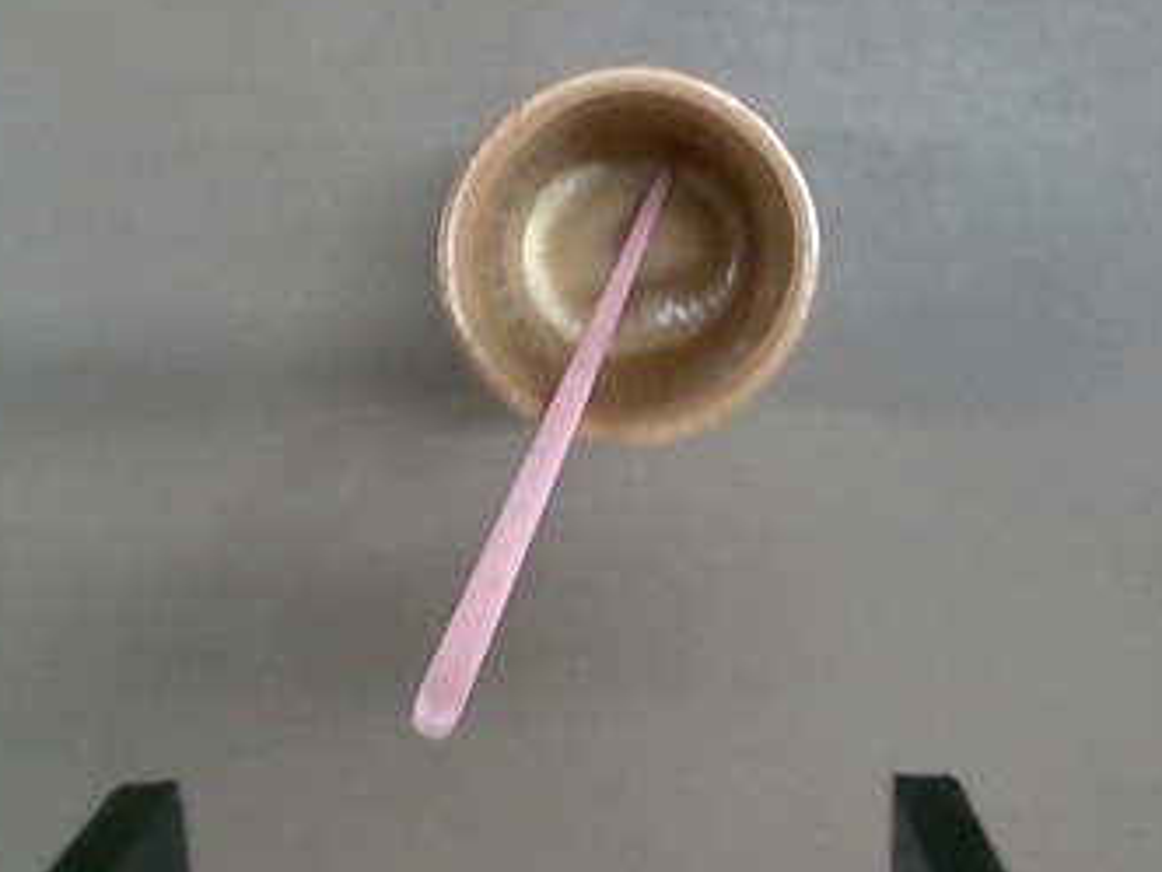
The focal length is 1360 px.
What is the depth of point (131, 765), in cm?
42.8
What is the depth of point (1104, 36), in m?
0.41
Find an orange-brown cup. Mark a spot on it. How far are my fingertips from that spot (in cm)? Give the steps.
Where the fingertips would meet: pixel (538, 817), depth ~ 16.4 cm
Orange-brown cup: pixel (544, 246), depth ~ 40.8 cm
Forward = object depth - fingertip depth = 40.8 - 16.4 = 24.4 cm
Right of the fingertips ~ -1.4 cm
Down from the fingertips ~ -8.3 cm
Distance = sqrt(forward**2 + right**2 + down**2) = sqrt(24.4**2 + (-1.4)**2 + (-8.3)**2) = 25.8 cm
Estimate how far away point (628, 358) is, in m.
0.39
